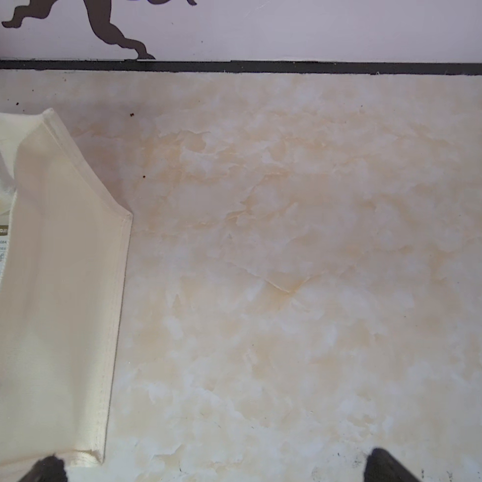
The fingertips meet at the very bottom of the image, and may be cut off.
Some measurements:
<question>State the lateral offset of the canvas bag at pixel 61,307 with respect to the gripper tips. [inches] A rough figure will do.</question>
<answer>5 to the left</answer>
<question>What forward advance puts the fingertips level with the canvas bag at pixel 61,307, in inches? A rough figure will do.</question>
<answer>6</answer>
